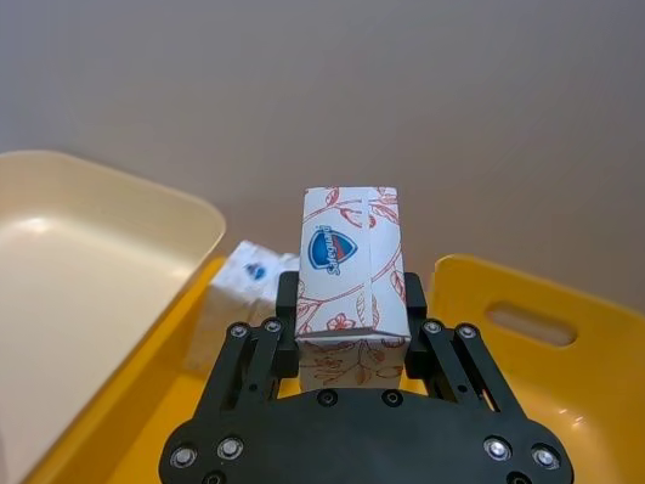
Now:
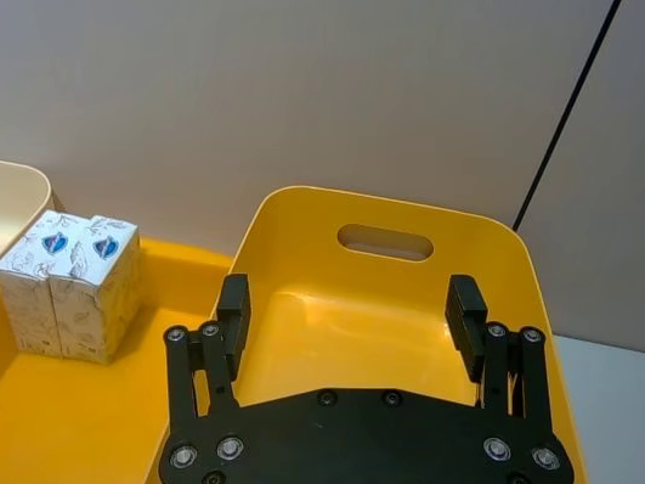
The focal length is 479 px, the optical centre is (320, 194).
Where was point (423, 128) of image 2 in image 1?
[596, 221]
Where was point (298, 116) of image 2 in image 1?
[481, 193]
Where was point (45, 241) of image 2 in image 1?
[248, 268]
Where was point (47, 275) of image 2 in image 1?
[256, 298]
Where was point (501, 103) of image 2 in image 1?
out of view
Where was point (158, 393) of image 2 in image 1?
hidden
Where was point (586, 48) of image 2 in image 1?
out of view
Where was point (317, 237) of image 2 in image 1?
[466, 309]
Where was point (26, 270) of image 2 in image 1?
[237, 290]
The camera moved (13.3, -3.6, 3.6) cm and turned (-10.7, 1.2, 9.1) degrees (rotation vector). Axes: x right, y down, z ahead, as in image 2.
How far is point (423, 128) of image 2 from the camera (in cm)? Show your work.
Same point in image 1: (596, 221)
Lens distortion: small
Without the rotation = (596, 221) rotated by (10.7, -1.2, -9.1) degrees = (581, 88)
Shift in x = 581 − 423 = 158 px
Pixels from centre = 581 − 320 = 261 px
Depth = (focal length × move right − pixels from centre × move ahead) / shift = (479 × 13.3 − 261 × 3.6) / 158 = (6370.7 − 939.6) / 158 = 5431.1 / 158 = 34.4 cm
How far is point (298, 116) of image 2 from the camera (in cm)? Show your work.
Same point in image 1: (481, 193)
Lens distortion: small
Without the rotation = (481, 193) rotated by (10.7, -1.2, -9.1) degrees = (464, 78)
Shift in x = 464 − 298 = 166 px
Pixels from centre = 464 − 320 = 144 px
Depth = (focal length × move right − pixels from centre × move ahead) / shift = (479 × 13.3 − 144 × 3.6) / 166 = (6370.7 − 518.4) / 166 = 5852.3 / 166 = 35.3 cm
